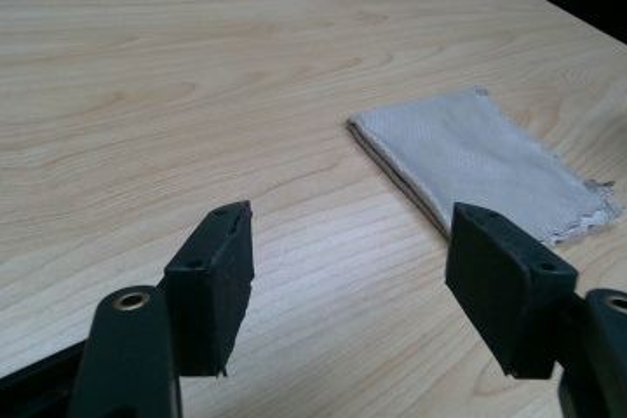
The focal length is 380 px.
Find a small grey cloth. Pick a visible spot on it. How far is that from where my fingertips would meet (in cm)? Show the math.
Where the fingertips would meet: at (345, 234), depth ≈ 11.4 cm
Small grey cloth: at (455, 154), depth ≈ 24.0 cm
Ahead = object depth - fingertip depth = 24.0 - 11.4 = 12.6 cm
Right of the fingertips ≈ 8.1 cm
Down from the fingertips ≈ -4.3 cm
Straight-line distance = sqrt(ahead^2 + right^2 + down^2) = sqrt(12.6^2 + 8.1^2 + (-4.3)^2) = 15.6 cm
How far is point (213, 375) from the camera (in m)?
0.074
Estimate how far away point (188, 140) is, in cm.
20.5
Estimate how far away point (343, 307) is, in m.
0.159
